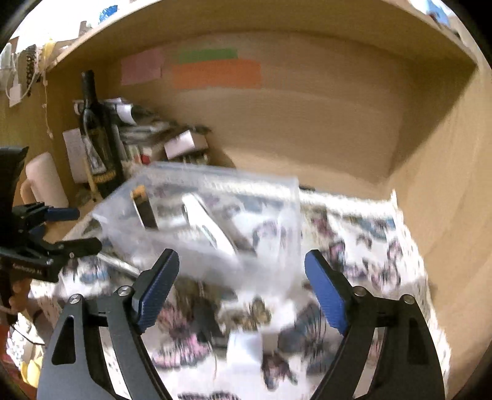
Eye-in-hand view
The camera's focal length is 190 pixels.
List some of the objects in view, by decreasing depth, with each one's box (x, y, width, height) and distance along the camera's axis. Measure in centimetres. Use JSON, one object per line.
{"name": "small white box", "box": [165, 130, 43, 30], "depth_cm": 35.6}
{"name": "pink sticky note", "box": [121, 47, 42, 39], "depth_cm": 33.3}
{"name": "orange sticky note", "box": [172, 59, 89, 31], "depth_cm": 31.7}
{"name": "clear plastic bin", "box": [93, 162, 210, 133], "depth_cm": 31.7}
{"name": "green sticky note", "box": [177, 48, 61, 16], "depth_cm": 31.1}
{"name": "dark wine bottle", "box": [80, 70, 44, 128], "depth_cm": 27.0}
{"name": "small white box", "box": [226, 331, 37, 41], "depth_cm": 11.7}

